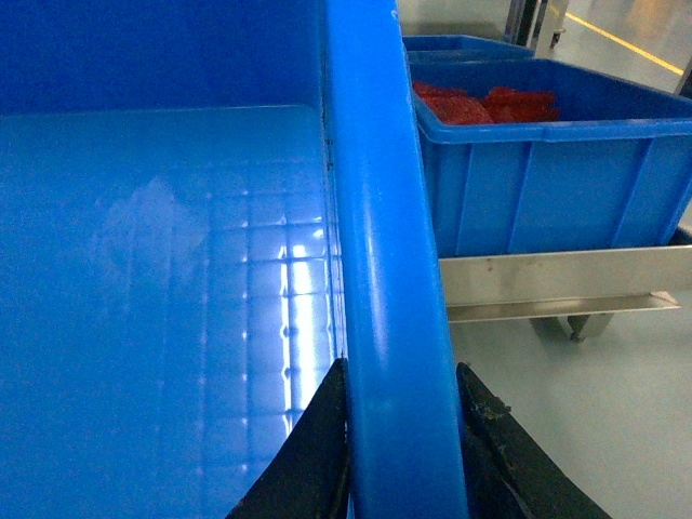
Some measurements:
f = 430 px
Along the camera's viewing axis, the surface at column 615, row 223 is 54 cm out.
The distance separating the steel rail at pixel column 562, row 281 and the surface at column 371, row 169 is roughly 57 cm.
Of the steel rail at pixel column 562, row 281 and the surface at column 114, row 149, the shallower in depth is the surface at column 114, row 149.
Relative to the camera, the surface at column 314, row 307 sits at a depth of 23 cm.
The surface at column 226, row 163 appears at a camera distance of 26 cm.
